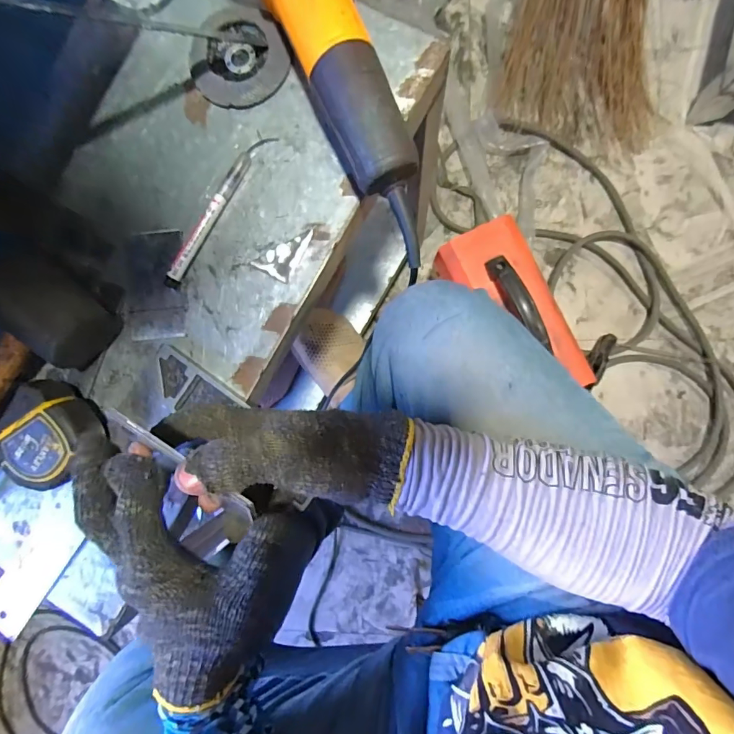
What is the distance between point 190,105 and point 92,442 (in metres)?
0.310

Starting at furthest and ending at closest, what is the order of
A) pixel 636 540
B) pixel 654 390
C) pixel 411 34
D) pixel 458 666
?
pixel 654 390 → pixel 411 34 → pixel 458 666 → pixel 636 540

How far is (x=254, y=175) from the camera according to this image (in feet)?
1.297

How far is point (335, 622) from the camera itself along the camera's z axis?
2.916ft

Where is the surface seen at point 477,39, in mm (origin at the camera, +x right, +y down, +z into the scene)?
(231, -685, 915)

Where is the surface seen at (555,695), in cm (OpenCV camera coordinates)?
(11.1, 19.4, 25.8)

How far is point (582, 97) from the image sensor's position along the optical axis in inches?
33.91

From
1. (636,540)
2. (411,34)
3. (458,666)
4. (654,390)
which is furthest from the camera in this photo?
(654,390)

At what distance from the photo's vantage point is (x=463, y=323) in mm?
328

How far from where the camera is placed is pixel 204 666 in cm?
29.1

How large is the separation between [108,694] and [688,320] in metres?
1.041

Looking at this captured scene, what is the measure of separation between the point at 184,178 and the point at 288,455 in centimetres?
29.8

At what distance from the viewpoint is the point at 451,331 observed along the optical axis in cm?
32.7

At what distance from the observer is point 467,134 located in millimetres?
909

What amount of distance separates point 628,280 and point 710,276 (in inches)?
6.12

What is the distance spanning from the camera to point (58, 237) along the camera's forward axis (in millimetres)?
440

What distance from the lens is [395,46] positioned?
38.8 cm

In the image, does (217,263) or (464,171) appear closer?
(217,263)

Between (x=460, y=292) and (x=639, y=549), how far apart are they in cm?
20.9

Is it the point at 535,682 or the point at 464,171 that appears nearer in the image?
the point at 535,682

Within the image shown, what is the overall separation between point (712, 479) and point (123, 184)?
3.500 feet

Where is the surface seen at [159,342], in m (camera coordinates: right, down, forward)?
(-0.187, -0.022, 0.393)

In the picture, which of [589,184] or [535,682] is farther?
[589,184]
